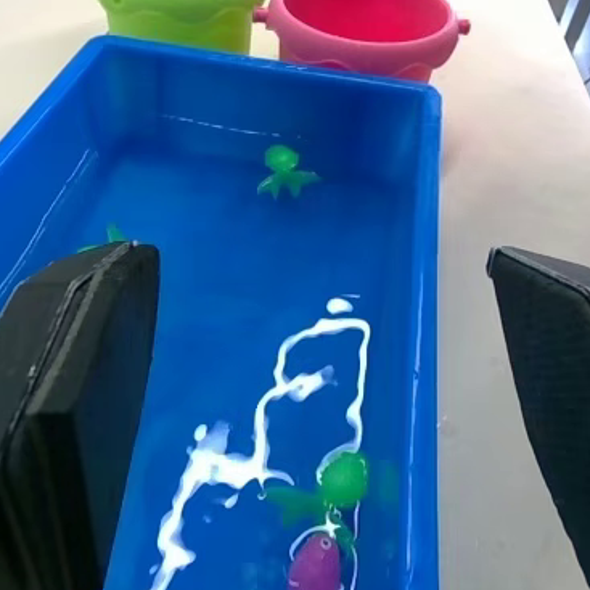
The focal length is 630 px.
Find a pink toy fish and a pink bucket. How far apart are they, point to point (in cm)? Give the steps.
Pink toy fish: at (314, 577), depth: about 20.2 cm
Pink bucket: at (360, 20), depth: about 44.2 cm
Offset across the image: about 26.1 cm
Depth offset = 44.2 - 20.2 = 24.0 cm
Total distance = sqrt(offset across the image^2 + depth offset^2) = sqrt(26.1^2 + 24.0^2) = 35.5 cm
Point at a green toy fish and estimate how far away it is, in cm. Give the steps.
Location: (282, 159)
Edge pixels: (270, 170), (318, 181)
Span in the image = sqrt((318 - 270)^2 + (181 - 170)^2) = 49 px
Actual span: about 2.9 cm
Depth = focal length * actual span / span in the image = 630 * 2.9 / 49 = 37.3 cm
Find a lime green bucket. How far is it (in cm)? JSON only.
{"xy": [153, 2], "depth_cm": 35.8}
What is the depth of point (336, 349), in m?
0.28
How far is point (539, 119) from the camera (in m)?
0.49
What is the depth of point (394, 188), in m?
0.37
